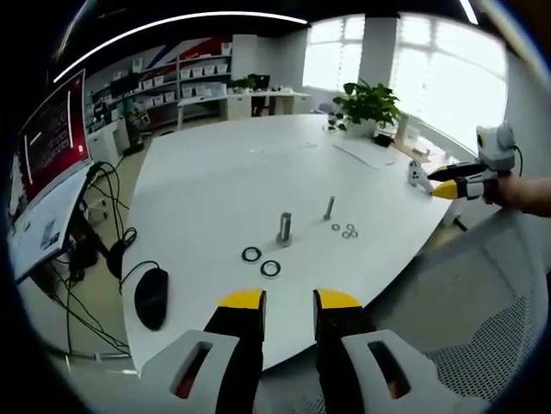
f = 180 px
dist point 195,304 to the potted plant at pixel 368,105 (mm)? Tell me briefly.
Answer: 1079 mm
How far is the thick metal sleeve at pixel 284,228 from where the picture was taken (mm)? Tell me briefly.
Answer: I'd estimate 313 mm.
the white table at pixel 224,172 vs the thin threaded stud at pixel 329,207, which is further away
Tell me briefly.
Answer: The white table is more distant.
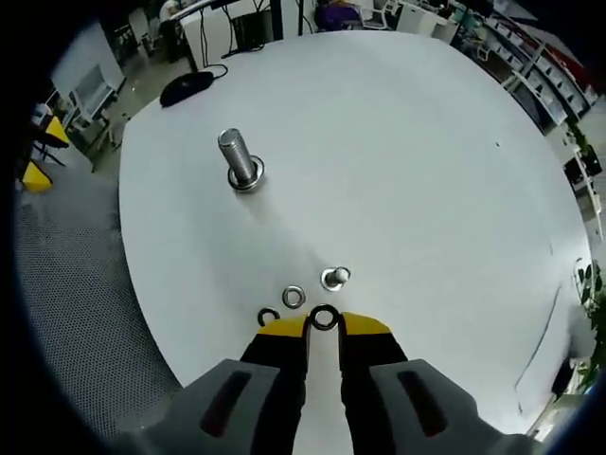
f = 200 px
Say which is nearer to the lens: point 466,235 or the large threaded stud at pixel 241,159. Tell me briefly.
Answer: The large threaded stud at pixel 241,159 is nearer the lens.
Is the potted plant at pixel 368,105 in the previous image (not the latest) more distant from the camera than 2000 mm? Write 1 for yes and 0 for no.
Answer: 0
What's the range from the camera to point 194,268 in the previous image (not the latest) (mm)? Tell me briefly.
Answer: Depth: 280 mm.
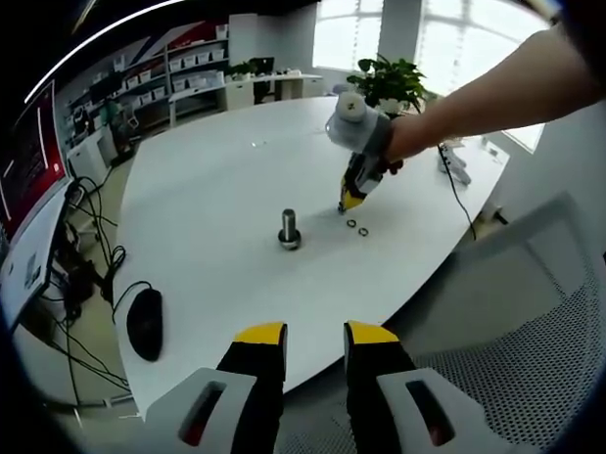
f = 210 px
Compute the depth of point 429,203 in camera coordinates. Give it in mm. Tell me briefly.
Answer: 428 mm from the camera.
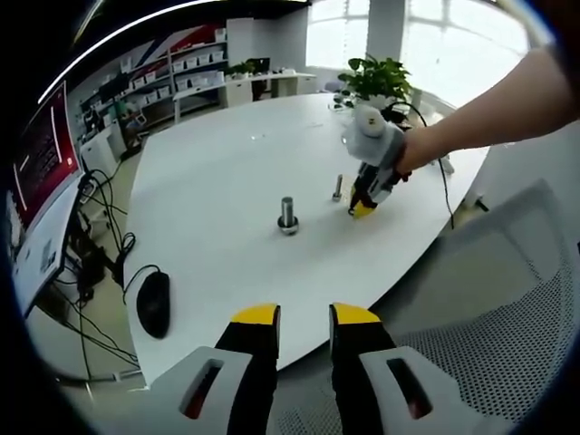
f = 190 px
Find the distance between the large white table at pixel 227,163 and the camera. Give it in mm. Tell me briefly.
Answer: Its depth is about 491 mm.
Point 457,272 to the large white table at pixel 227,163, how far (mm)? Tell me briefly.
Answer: I'd say 606 mm.
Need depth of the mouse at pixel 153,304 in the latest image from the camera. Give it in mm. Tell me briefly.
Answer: Maybe 204 mm.
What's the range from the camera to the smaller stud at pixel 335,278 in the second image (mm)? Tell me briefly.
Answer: The depth is 162 mm.
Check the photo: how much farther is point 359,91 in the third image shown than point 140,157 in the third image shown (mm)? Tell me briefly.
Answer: Approximately 197 mm.
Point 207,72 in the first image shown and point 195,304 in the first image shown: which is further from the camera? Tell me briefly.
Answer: Point 207,72 in the first image shown.
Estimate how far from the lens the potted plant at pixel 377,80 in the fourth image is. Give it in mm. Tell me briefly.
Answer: Its depth is about 727 mm.
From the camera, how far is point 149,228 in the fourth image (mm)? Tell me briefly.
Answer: Depth: 330 mm.
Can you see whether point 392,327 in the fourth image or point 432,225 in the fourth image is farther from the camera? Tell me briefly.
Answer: Point 432,225 in the fourth image sits farther back.
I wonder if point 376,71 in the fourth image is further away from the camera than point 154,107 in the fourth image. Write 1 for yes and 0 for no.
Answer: 0
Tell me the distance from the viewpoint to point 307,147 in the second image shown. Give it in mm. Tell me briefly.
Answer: About 203 mm from the camera.
